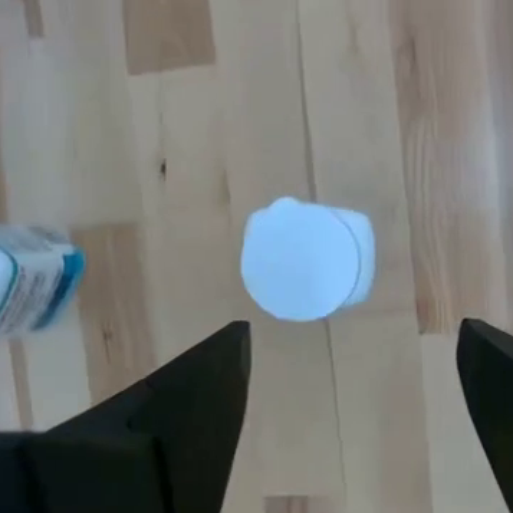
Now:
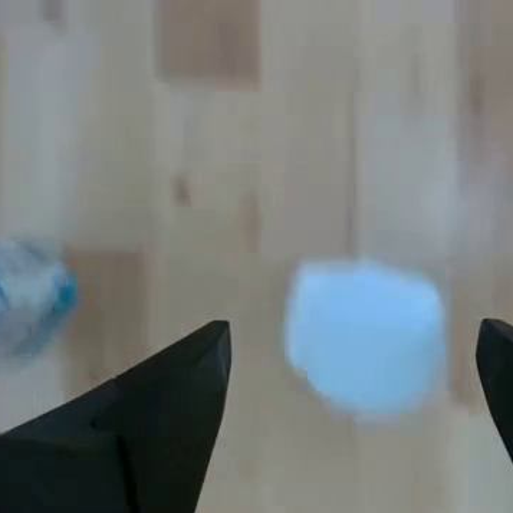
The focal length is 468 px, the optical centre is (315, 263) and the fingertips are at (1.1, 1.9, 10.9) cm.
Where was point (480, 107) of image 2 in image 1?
[415, 54]
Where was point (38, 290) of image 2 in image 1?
[50, 266]
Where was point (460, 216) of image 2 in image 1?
[406, 157]
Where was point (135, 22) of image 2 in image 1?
[104, 25]
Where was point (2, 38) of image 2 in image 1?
out of view
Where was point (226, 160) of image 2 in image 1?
[194, 134]
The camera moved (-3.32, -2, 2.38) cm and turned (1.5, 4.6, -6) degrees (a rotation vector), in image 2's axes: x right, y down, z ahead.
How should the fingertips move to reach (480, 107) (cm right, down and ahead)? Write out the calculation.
In image 1: (415, 54)
Lens distortion: small
Without the rotation = (415, 54) rotated by (-1.5, -4.6, 6) degrees = (395, 81)
Parallax in x = 395 − 480 = -85 px
Pixels from centre = 395 − 315 = 80 px
Depth = (focal length × move right − pixels from centre × move ahead) / parallax = (468 × (-3.32) − 80 × 2.38) / (-85) = (-1553.76 − 190.4) / (-85) = -1744.16 / (-85) = 20.5 cm
Right of the camera = (x − centre x) × depth / focal length = (480 − 315) × 20.5 / 468 = 7.2 cm
Down from the camera = (y − centre y) × depth / focal length = (107 − 263) × 20.5 / 468 = -6.8 cm
Offset = (right, down, depth) − fingertips = (7.2, -6.8, 20.5) − (1.1, 1.9, 10.9) = (6.1, -8.7, 9.6) cm
Is that point where the fingertips would close? no
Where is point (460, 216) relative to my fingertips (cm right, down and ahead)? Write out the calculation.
In image 1: (406, 157)
Lens distortion: small
Without the rotation = (406, 157) rotated by (-1.5, -4.6, 6) degrees = (377, 179)
Parallax in x = 377 − 460 = -83 px
Pixels from centre = 377 − 315 = 62 px
Depth = (focal length × move right − pixels from centre × move ahead) / parallax = (468 × (-3.32) − 62 × 2.38) / (-83) = (-1553.76 − 147.56) / (-83) = -1701.32 / (-83) = 20.5 cm
Right of the camera = (x − centre x) × depth / focal length = (460 − 315) × 20.5 / 468 = 6.4 cm
Down from the camera = (y − centre y) × depth / focal length = (216 − 263) × 20.5 / 468 = -2.1 cm
Offset = (right, down, depth) − fingertips = (6.4, -2.1, 20.5) − (1.1, 1.9, 10.9) = (5.3, -4.0, 9.6) cm
Is that point where the fingertips would close? no
